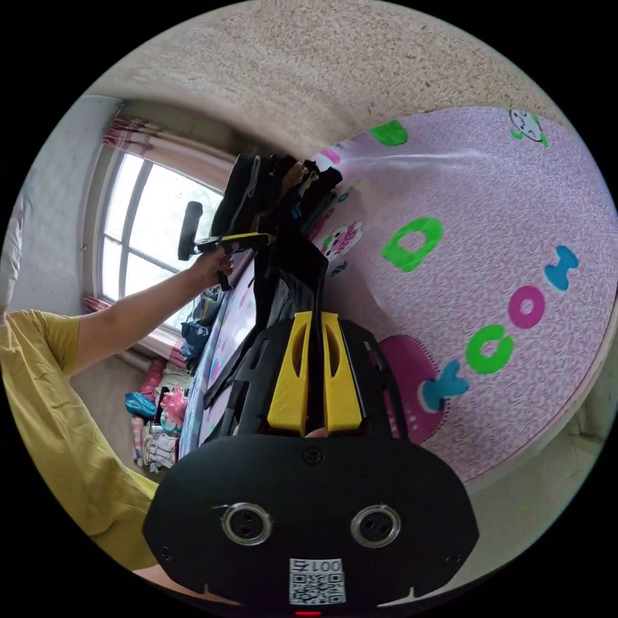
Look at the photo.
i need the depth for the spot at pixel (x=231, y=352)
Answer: 82.0 centimeters
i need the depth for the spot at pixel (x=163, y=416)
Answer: 145.8 centimeters
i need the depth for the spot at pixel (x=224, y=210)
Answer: 43.1 centimeters
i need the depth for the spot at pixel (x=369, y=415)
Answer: 6.0 centimeters
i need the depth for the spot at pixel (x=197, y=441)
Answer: 77.0 centimeters
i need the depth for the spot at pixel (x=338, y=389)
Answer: 7.1 centimeters
